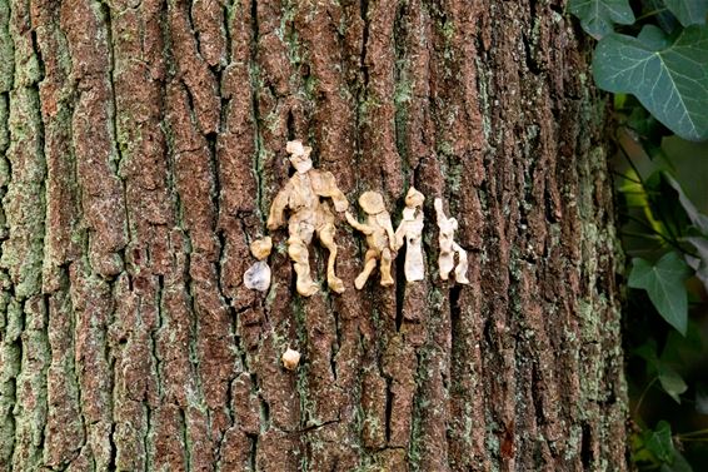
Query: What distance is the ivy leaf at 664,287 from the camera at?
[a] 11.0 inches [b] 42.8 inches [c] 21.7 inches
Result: b
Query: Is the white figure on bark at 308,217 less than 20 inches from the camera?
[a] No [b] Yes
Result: a
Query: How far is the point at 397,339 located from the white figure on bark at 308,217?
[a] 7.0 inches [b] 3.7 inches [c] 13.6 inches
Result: b
